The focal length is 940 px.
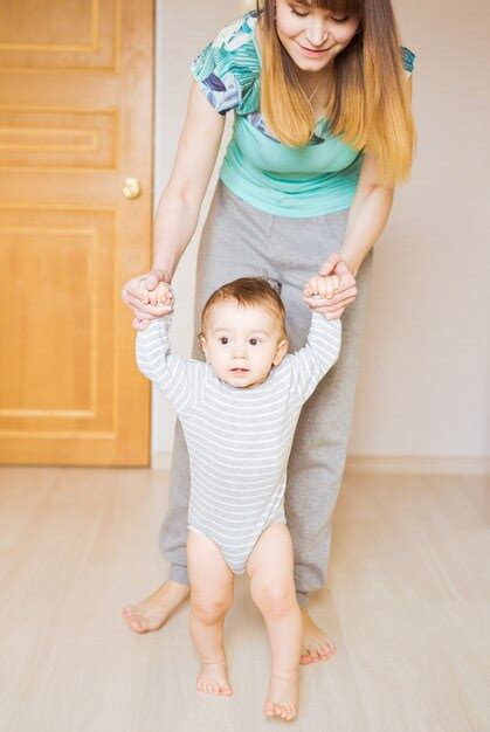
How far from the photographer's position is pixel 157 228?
1.77 metres

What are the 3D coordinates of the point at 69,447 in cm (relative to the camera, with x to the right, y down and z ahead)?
(-59, 27, 317)

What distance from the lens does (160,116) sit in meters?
2.99

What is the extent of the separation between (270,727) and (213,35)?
83.7 inches

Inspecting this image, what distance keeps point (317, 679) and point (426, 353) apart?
5.27 feet

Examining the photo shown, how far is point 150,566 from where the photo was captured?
2289 mm

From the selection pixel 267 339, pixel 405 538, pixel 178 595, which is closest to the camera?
pixel 267 339

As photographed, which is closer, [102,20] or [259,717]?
[259,717]

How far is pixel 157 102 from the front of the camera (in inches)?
118

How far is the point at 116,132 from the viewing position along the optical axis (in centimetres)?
302

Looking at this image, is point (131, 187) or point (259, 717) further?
point (131, 187)

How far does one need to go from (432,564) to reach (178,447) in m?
0.79

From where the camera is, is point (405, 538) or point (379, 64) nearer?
point (379, 64)

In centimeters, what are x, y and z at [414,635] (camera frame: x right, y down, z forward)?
(35, 56, 193)

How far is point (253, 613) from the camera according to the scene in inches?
80.3

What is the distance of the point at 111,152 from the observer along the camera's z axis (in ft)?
9.94

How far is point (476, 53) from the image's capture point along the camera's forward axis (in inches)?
117

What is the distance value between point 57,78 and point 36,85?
0.07 m

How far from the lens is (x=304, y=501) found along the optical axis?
1.88m

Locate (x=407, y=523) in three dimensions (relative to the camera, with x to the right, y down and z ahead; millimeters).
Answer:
(461, 446, 2662)

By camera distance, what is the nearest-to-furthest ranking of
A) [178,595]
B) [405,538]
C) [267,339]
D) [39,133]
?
[267,339]
[178,595]
[405,538]
[39,133]

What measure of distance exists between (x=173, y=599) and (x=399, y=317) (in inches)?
57.4

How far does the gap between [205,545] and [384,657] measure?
0.47m
